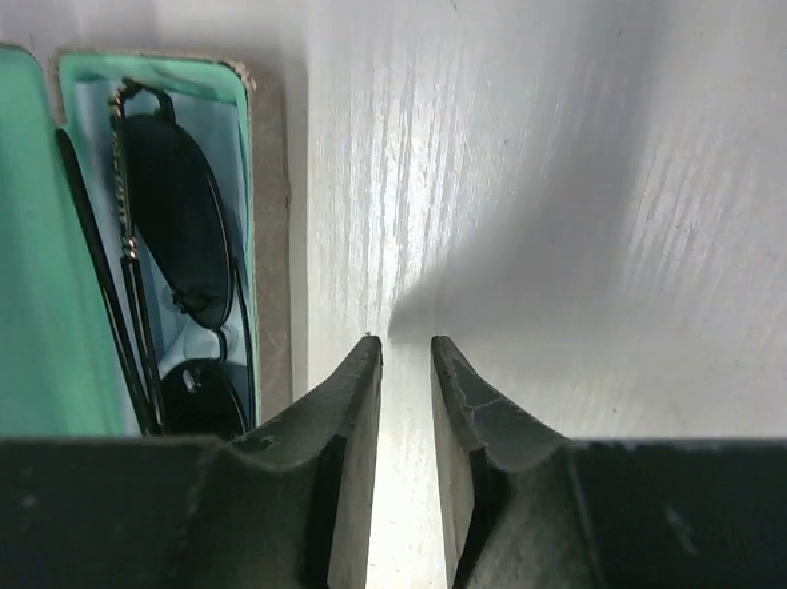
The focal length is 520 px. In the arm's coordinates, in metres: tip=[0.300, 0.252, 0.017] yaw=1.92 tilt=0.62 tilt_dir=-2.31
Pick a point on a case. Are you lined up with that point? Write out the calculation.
Case: pixel (55, 381)
Where the gripper would land if lowered straight down: (414, 334)
Offset right in the picture ~ -0.103 m
Offset up in the picture ~ -0.015 m
Picture right, in the arm's axes = (cos(yaw), sin(yaw)) = (cos(1.92), sin(1.92)) = (-0.342, 0.940)
Picture up, in the arm's axes = (-sin(yaw), cos(yaw)) = (-0.940, -0.342)
Move = offset right * picture right + offset up * picture up = -0.103 * (-0.342, 0.940) + (-0.015) * (-0.940, -0.342) = (0.049, -0.092) m
Goal = tip + move = (0.300, 0.252) + (0.049, -0.092) = (0.349, 0.160) m
Distance to move = sqrt(0.049**2 + (-0.092)**2) = 0.104 m
Lined up (within 0.02 m)? 0.104 >= 0.02, so no
